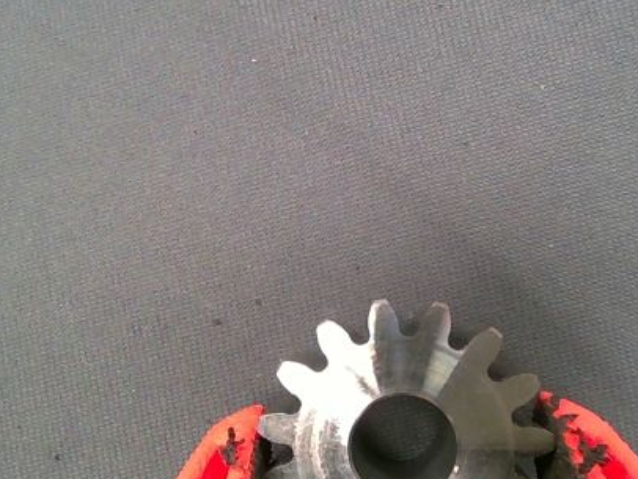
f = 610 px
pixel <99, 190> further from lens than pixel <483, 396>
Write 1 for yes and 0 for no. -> 1
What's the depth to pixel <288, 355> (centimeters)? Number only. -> 10.7
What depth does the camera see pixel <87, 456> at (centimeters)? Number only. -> 10.7
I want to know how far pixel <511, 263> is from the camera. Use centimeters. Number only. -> 10.6
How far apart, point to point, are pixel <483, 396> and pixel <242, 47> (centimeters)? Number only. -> 7.7
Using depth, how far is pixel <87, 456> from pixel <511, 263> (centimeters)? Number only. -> 8.3
